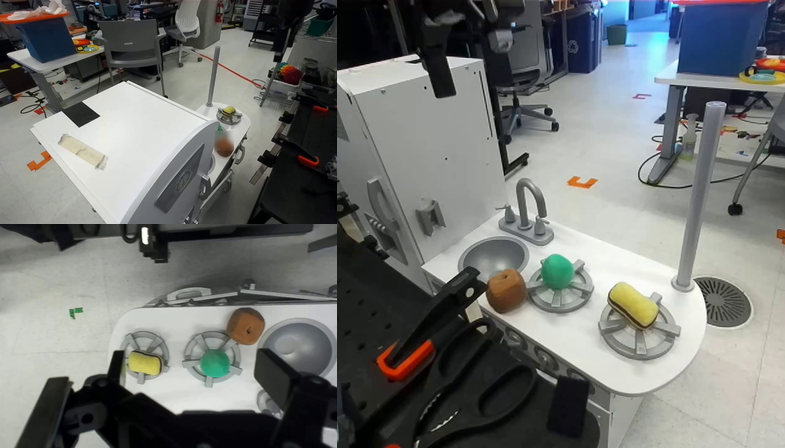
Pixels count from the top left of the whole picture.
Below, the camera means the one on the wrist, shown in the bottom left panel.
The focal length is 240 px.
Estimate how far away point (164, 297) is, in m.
0.726
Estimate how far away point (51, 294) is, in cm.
123.0
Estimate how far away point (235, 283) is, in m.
1.059
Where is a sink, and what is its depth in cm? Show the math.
Pixel: (305, 346)
Opposite edges: (273, 326), (335, 362)
Size in the image = sqrt((335 - 273)^2 + (362 - 326)^2) = 72 px
Real size ≈ 15.6 cm
Depth = focal length * real size / size in the image = 240 * 15.6 / 72 = 52.0 cm
